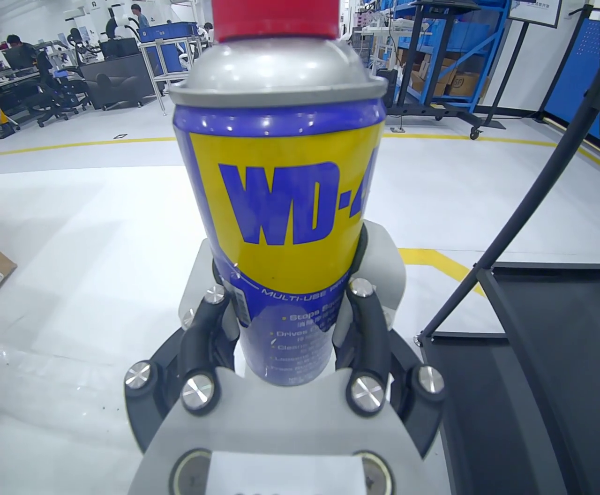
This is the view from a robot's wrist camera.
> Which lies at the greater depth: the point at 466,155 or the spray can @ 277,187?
The farther one is the point at 466,155.
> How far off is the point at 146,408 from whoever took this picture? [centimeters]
Estimated at 6.3 cm.
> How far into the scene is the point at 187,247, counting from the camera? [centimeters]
Depth: 26.0 cm.
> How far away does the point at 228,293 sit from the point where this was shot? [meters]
I'd say 0.091 m.
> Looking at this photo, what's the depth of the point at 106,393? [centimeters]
15.6 cm, roughly.
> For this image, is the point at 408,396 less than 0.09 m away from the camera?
yes
